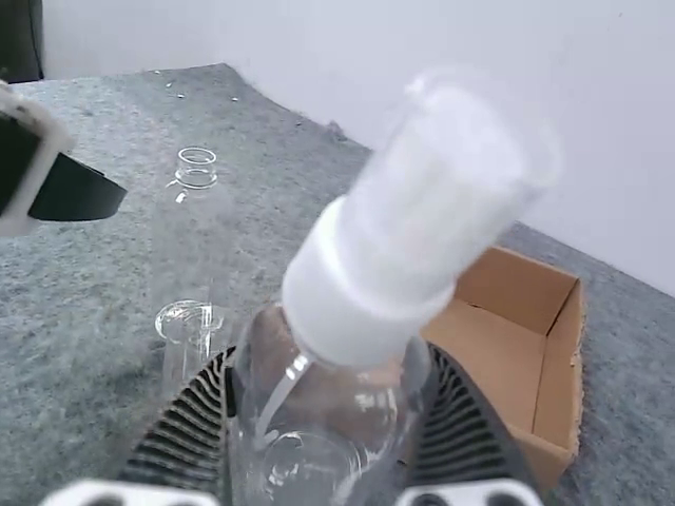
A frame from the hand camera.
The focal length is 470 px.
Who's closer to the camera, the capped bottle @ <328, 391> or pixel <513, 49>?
capped bottle @ <328, 391>
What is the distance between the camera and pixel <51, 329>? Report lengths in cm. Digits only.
27.9
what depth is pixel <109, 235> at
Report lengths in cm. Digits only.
36.1
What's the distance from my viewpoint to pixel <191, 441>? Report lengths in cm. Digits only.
9.0
